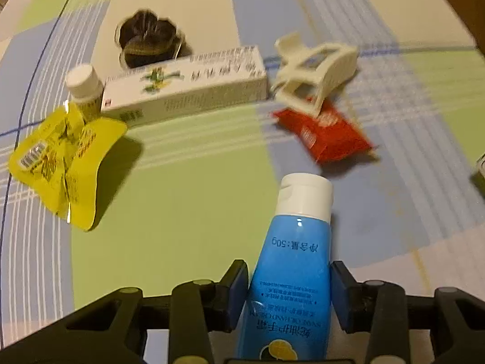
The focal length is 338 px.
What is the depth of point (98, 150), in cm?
19.6
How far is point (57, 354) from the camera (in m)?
0.053
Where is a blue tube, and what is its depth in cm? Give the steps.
Location: (293, 260)
Endpoints: (257, 263), (329, 273)
Size in the image = √((329 - 257)² + (273 - 263)²) = 73 px
Real size ≈ 3.2 cm
Depth = focal length × real size / size in the image = 338 × 3.2 / 73 = 14.8 cm
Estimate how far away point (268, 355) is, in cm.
12.5
